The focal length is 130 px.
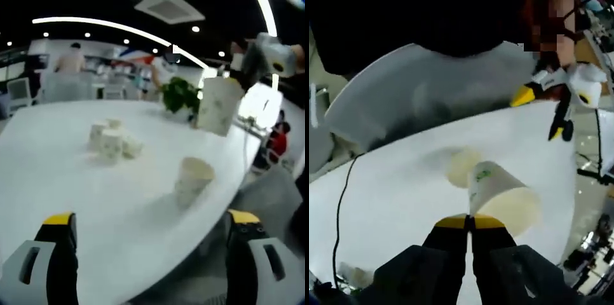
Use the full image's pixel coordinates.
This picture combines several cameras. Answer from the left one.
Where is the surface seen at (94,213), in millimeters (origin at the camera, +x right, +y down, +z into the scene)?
(-103, 109, 208)

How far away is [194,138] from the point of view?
686 mm

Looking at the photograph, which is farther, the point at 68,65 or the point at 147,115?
the point at 68,65

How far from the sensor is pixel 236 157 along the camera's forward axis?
0.611 m

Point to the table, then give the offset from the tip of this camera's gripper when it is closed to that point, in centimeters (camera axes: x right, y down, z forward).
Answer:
(57,190), offset (-18.7, 2.5, 9.7)

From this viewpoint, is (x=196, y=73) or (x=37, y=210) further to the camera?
(x=196, y=73)

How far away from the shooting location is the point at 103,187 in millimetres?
268

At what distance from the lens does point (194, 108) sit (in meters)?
0.853

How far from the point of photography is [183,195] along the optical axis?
0.250 meters

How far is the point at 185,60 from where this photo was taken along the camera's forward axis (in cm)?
491.9

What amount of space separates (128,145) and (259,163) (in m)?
3.162

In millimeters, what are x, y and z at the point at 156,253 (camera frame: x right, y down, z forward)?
(8, 158, 170)

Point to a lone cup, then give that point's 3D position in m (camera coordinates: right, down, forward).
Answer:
(192, 180), at (0.068, 0.047, 0.223)

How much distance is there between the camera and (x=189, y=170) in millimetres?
236

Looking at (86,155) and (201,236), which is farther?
(86,155)

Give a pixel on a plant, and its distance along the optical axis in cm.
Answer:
(179, 95), 78.4 cm

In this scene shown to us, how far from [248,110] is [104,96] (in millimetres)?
4710

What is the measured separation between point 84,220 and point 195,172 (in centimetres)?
21.3

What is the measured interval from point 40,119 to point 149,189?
0.666 m

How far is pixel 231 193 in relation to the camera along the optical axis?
344 millimetres
